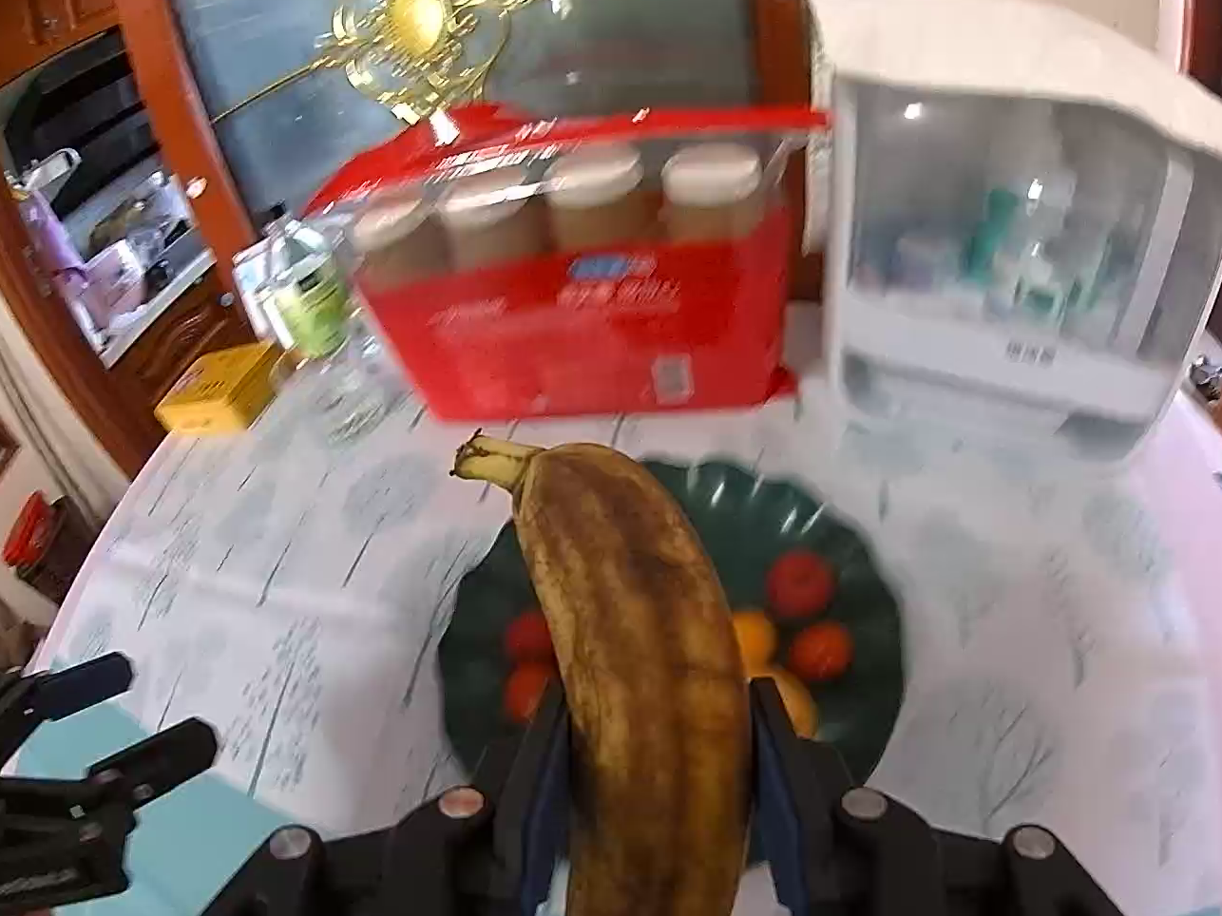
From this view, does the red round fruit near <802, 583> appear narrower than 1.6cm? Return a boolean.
False
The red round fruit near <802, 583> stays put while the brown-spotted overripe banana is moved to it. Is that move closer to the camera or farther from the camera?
farther
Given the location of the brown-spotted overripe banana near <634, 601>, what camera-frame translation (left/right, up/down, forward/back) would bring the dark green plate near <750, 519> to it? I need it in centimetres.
5.7 left; 2.3 down; 23.1 back
